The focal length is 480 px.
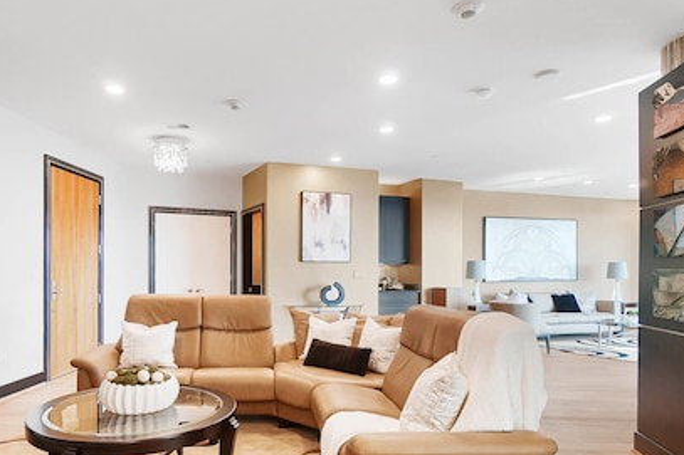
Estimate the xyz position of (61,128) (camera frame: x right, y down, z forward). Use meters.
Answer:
(-2.97, -1.04, 4.88)

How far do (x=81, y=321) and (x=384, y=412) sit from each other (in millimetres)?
4333

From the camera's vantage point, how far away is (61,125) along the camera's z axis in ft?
15.7

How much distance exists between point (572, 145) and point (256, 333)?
14.6 ft

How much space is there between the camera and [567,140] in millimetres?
5921

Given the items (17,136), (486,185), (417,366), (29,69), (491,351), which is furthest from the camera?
(486,185)

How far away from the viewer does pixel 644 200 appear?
3521 mm

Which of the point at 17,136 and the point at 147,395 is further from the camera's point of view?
the point at 17,136

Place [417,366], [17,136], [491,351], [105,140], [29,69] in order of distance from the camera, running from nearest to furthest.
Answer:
1. [491,351]
2. [417,366]
3. [29,69]
4. [17,136]
5. [105,140]

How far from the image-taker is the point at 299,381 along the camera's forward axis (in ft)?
11.0

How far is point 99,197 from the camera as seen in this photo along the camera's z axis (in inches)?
234

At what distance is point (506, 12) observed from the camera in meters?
3.00

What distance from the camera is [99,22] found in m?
2.87

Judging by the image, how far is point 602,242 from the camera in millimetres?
10314

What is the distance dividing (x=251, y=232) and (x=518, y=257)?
17.2 ft

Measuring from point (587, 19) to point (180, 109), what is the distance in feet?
10.5

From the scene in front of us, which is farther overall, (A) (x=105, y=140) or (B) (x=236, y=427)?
(A) (x=105, y=140)

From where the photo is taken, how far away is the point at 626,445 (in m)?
3.51

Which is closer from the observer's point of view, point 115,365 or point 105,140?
point 115,365

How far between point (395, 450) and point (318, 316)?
2376 millimetres

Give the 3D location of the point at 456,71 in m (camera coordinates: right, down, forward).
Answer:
(0.82, -1.13, 3.81)

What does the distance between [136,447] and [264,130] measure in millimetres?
3743

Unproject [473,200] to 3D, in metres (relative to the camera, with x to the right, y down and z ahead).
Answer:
(2.41, -0.45, 9.42)
